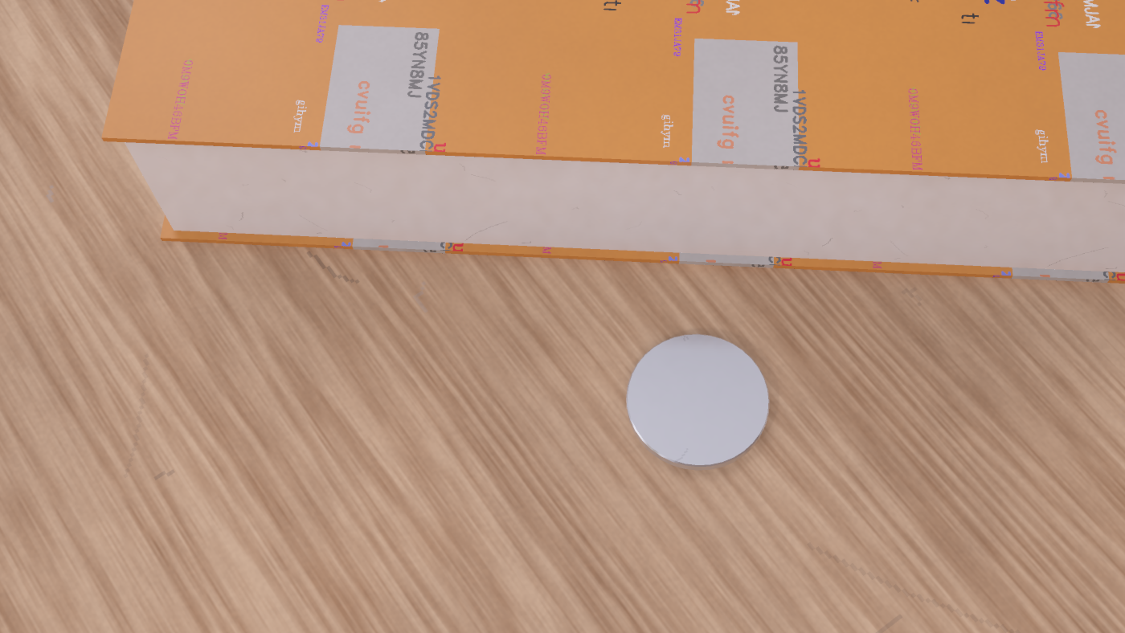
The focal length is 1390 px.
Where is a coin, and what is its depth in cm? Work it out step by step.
Position in the image: (697, 402)
Edges: (626, 402), (769, 402)
Span in the image = 769 - 626 = 143 px
Physical span ≈ 2.2 cm
Distance from the camera = focal length · physical span / span in the image = 1390 · 2.2 / 143 = 21.4 cm
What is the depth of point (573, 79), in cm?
20.4
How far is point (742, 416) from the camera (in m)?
0.21
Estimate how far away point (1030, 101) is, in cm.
20.1
